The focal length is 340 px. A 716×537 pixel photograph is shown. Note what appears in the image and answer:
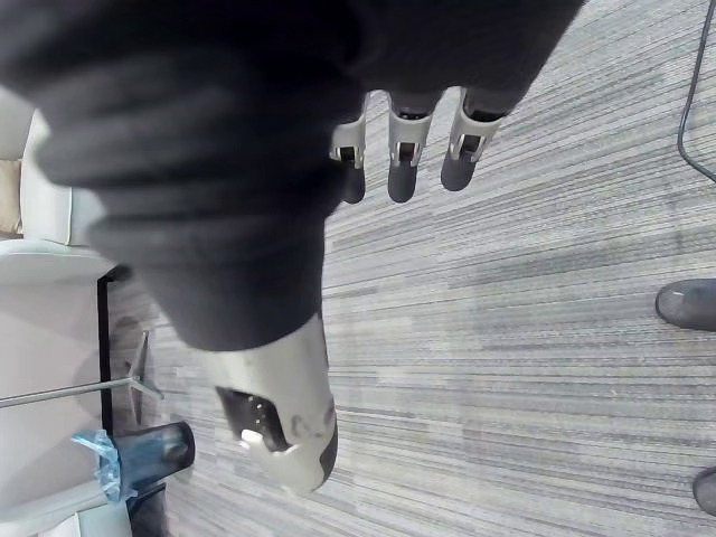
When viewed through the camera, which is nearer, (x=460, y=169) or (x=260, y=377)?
(x=260, y=377)

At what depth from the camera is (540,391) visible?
53.8cm

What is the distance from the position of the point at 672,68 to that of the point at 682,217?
7.99 inches

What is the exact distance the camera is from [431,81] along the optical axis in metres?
0.07

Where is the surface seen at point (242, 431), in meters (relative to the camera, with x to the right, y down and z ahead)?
(-0.023, 0.032, 0.074)

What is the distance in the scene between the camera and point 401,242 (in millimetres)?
685

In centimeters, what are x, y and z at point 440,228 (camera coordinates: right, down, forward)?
(17.2, -9.9, 63.4)

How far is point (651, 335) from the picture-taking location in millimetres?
461

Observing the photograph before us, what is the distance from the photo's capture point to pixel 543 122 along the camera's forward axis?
1.759ft

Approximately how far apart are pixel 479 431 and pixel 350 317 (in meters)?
0.34

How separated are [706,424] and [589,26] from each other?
1.920ft

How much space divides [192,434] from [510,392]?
3.654ft

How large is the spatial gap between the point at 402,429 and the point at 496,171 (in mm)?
512

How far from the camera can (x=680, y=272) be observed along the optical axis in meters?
0.44

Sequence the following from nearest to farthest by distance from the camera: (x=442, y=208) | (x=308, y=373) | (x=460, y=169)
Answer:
(x=308, y=373) < (x=460, y=169) < (x=442, y=208)

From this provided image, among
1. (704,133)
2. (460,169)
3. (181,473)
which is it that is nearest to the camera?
(460,169)

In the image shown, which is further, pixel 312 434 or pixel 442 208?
pixel 442 208

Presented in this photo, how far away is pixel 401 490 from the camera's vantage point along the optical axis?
26.69 inches

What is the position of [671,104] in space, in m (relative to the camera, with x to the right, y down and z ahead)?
(0.434, -0.238, 0.445)

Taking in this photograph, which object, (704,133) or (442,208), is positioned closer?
(704,133)

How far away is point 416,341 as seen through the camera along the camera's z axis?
2.160ft

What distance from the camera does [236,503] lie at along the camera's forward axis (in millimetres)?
1018

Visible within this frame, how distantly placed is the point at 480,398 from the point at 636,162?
0.42m
